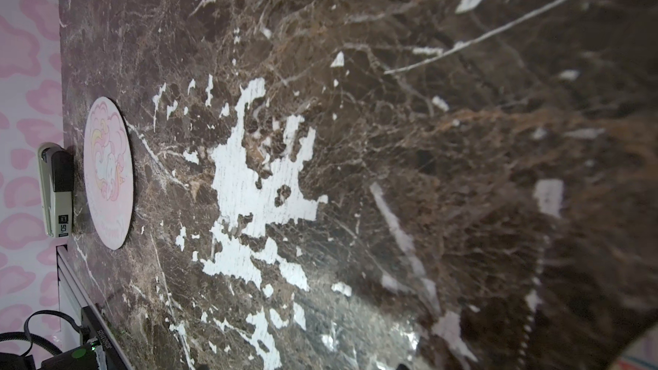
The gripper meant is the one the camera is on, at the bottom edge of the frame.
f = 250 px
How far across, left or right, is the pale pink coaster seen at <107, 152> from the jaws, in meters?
left 0.244 meters

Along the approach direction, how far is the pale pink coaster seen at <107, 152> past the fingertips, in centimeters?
24.2 centimeters

